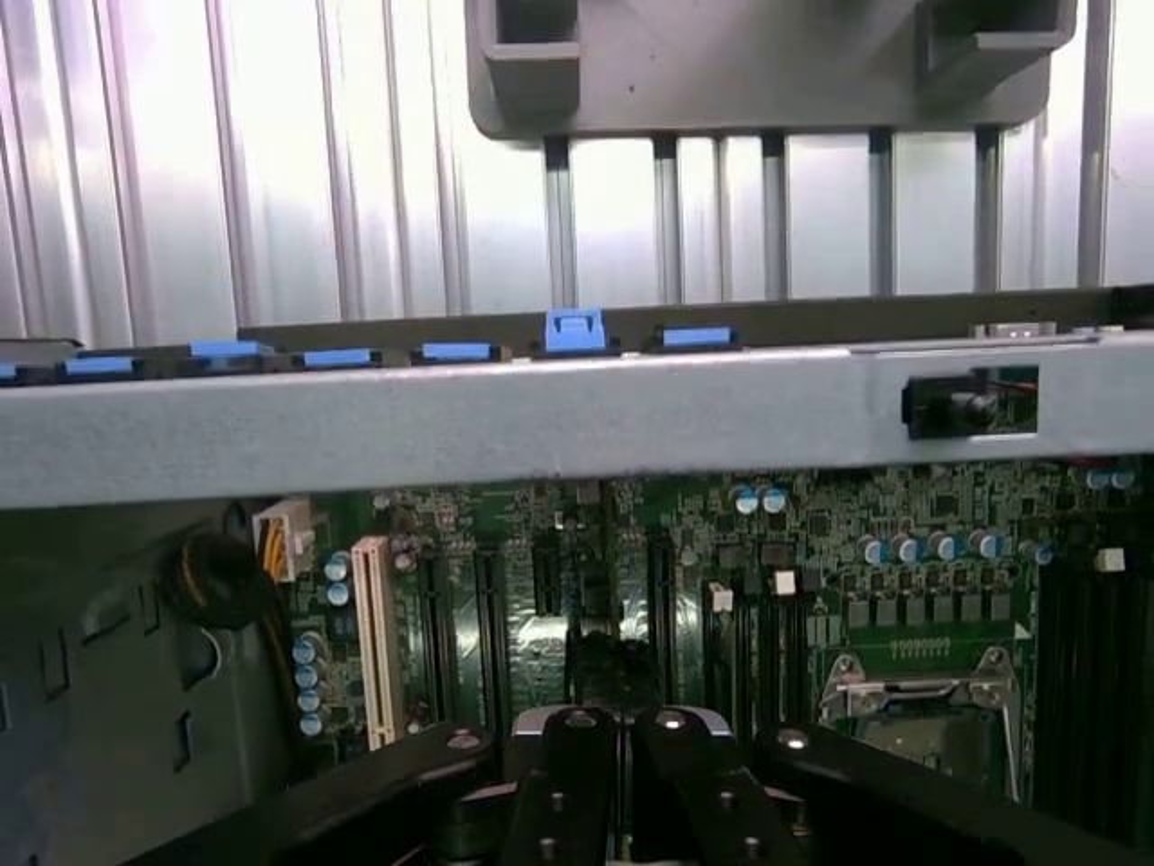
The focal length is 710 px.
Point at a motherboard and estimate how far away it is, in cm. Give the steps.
Pixel: (862, 603)
Edge pixels: (294, 631), (1037, 631)
Apparent span = 1037 - 294 = 743 px
Actual span ≈ 27.3 cm
Distance from the camera = focal length · actual span / apparent span = 710 · 27.3 / 743 = 26.1 cm
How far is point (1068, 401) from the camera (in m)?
0.100
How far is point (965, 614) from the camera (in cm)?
25.1
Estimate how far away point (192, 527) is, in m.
0.212
